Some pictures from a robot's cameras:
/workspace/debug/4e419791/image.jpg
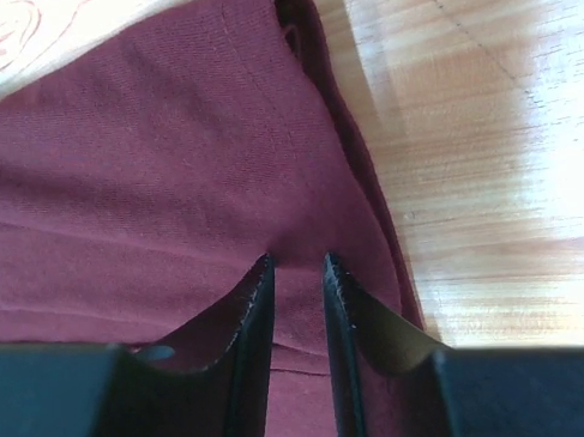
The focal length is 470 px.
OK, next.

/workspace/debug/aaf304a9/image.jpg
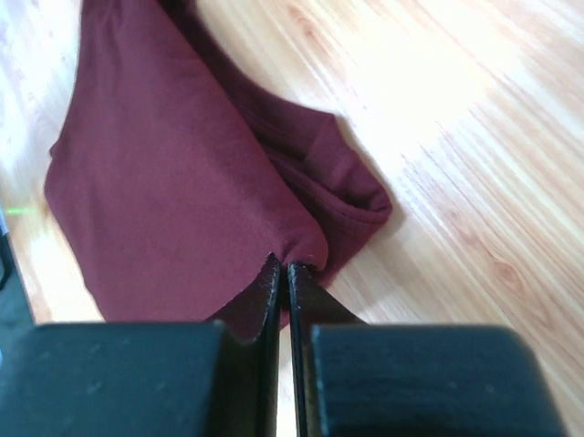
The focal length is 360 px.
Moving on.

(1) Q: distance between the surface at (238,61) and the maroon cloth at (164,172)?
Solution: about 8.3 centimetres
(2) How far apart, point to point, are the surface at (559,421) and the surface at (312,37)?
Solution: about 18.4 centimetres
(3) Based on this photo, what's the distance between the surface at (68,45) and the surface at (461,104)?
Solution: about 36.2 centimetres
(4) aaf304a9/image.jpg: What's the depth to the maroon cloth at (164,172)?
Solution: about 22.5 centimetres
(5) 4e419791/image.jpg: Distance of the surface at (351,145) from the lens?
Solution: about 12.4 centimetres
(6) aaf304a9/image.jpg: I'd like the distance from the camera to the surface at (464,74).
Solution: about 13.9 centimetres
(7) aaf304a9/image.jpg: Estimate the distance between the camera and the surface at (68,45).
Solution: about 33.5 centimetres
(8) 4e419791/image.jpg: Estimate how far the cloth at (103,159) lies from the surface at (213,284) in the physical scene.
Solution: about 5.9 centimetres
